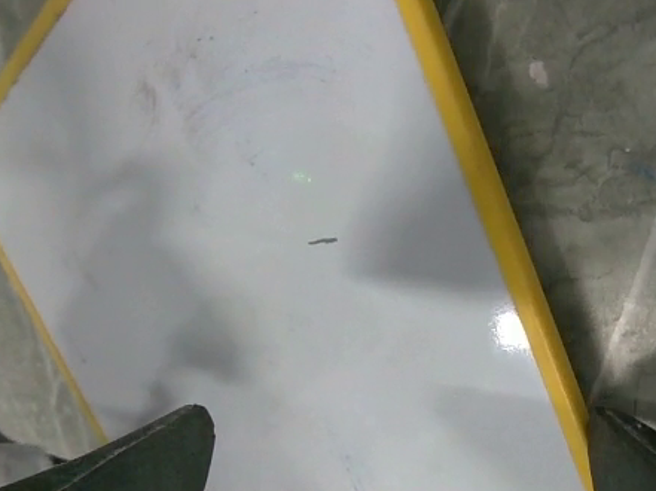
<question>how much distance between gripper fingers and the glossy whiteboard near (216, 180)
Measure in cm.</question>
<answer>approx 10.5 cm</answer>
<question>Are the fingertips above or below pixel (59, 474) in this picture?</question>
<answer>above</answer>
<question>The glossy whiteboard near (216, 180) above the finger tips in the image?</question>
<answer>yes</answer>
